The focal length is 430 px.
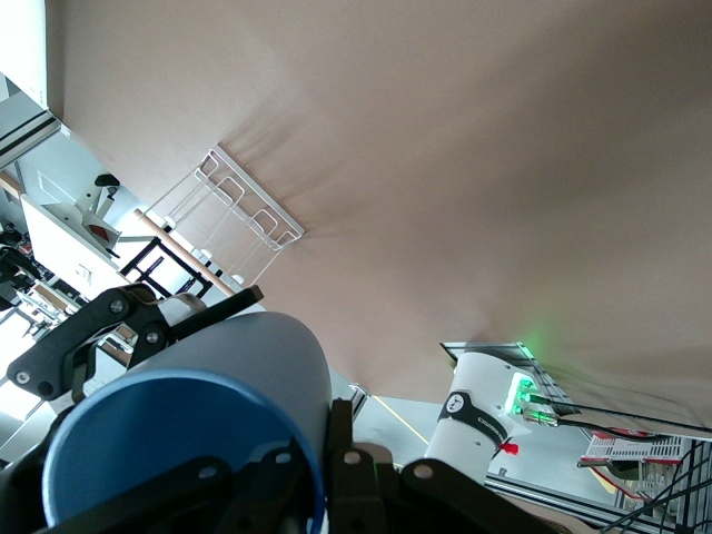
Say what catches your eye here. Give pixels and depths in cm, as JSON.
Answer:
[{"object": "cup", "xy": [189, 423], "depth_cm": 17.6}]

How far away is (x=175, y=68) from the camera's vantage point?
0.683 metres

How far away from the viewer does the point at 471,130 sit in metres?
0.496

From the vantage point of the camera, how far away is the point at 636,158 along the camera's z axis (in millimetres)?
422

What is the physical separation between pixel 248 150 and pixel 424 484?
72.9cm

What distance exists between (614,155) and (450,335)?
52.5 centimetres

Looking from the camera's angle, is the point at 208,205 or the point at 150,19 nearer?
the point at 150,19

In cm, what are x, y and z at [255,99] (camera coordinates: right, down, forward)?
(-15.5, -25.4, 64.3)

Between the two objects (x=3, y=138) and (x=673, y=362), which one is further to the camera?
(x=3, y=138)

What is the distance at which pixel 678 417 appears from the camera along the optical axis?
0.707m

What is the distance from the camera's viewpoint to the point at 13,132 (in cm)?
101.0

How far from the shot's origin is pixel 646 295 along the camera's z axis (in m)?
0.545

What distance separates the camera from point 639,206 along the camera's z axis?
461 millimetres

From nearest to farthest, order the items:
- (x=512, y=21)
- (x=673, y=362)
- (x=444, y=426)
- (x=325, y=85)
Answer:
(x=512, y=21)
(x=325, y=85)
(x=673, y=362)
(x=444, y=426)

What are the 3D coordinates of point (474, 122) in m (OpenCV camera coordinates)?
(0.131, -0.165, 0.486)

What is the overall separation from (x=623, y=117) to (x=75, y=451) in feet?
1.555

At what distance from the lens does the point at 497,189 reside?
1.775 ft

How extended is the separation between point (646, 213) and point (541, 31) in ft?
0.743
